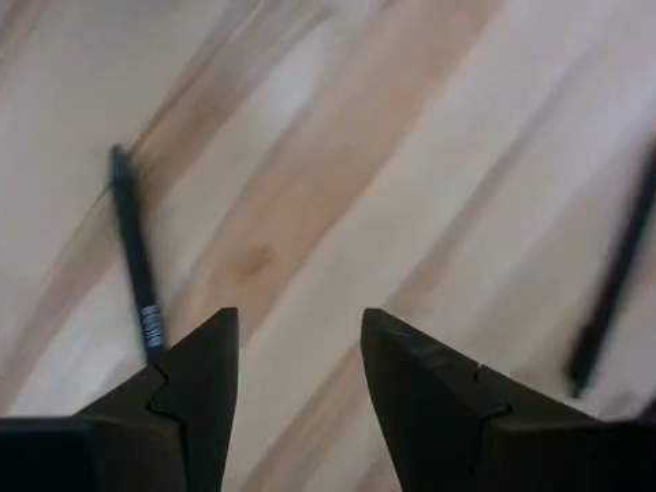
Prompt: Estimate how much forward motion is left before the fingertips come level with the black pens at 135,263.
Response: 6.5 cm

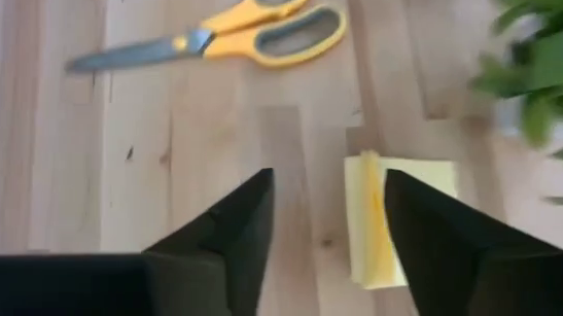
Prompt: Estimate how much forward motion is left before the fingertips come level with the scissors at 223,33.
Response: 14.9 cm

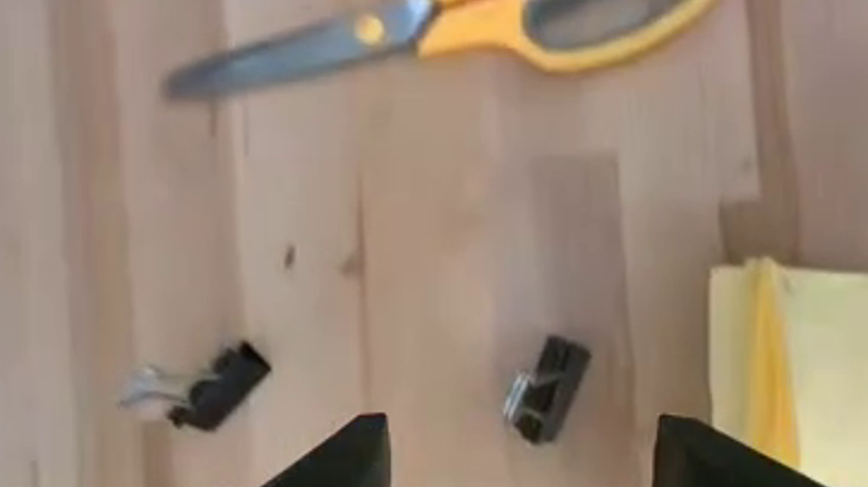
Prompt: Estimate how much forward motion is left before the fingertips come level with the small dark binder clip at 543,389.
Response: 13.8 cm

